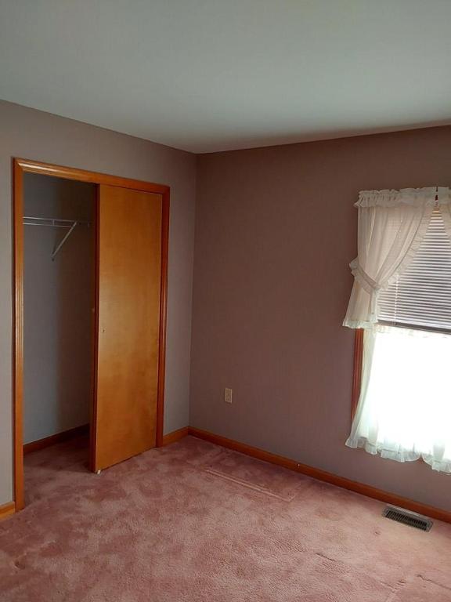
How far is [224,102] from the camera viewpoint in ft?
8.63

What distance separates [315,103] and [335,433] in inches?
85.9

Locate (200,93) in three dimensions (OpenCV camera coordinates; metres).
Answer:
(-0.13, -1.04, 2.50)

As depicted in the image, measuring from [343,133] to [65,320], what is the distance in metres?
2.61

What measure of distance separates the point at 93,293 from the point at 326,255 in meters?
1.66

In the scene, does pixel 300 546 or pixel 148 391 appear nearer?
pixel 300 546

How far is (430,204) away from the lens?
294 centimetres

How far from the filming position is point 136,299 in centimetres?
376

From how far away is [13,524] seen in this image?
2893mm

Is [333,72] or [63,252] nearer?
[333,72]

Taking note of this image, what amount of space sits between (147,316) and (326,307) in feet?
4.51

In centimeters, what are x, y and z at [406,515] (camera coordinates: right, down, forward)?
(114, 135, 313)

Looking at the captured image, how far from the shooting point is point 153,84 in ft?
7.82

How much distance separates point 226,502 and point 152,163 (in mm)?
2475

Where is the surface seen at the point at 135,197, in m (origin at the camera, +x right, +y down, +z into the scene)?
(-0.67, -0.76, 3.66)

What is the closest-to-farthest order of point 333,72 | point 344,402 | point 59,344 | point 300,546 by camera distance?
point 333,72 < point 300,546 < point 344,402 < point 59,344

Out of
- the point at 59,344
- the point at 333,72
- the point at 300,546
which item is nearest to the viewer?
the point at 333,72

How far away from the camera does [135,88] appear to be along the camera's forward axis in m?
2.45

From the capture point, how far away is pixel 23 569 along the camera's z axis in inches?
98.7

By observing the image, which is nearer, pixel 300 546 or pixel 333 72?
pixel 333 72

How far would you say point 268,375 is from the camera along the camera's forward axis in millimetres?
3830

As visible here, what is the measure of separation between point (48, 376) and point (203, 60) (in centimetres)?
290

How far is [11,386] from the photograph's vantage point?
2.99 meters
